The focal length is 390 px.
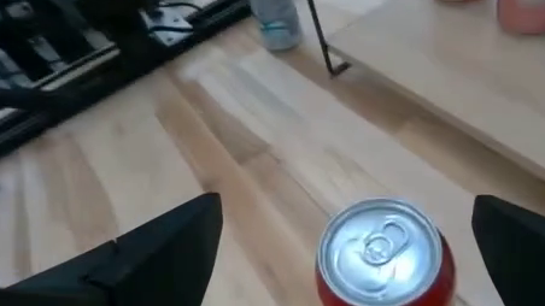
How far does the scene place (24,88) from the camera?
0.555 m

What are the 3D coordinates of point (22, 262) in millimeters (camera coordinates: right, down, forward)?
(-250, 110, 422)

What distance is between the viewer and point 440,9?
410 millimetres

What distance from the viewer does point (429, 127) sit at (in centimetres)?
36.2

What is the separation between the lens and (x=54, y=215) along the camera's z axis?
0.456 meters

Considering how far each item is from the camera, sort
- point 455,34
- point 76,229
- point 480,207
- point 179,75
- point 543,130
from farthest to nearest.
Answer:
point 179,75, point 76,229, point 455,34, point 543,130, point 480,207

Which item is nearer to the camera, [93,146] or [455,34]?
[455,34]

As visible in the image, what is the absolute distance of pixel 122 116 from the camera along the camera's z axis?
55.2cm

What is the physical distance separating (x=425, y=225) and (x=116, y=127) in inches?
18.34

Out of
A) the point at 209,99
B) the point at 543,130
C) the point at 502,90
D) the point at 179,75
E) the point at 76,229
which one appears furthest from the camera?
the point at 179,75

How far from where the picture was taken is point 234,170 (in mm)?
410

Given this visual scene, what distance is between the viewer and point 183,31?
0.624 metres

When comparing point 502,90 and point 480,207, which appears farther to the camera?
point 502,90

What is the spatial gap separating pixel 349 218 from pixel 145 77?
50.4 centimetres

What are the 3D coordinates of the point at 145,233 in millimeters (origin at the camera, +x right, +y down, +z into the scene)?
(-25, 16, 82)

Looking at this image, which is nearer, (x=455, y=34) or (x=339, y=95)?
(x=455, y=34)

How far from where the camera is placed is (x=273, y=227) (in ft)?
1.120

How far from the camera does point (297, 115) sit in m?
0.439

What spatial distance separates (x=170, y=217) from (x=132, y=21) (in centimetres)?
56.4

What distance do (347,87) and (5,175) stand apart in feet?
1.491

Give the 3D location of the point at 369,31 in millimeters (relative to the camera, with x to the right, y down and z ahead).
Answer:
(109, -135, 422)

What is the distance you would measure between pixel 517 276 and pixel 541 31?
1.103 feet

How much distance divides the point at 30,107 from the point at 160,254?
0.580 m
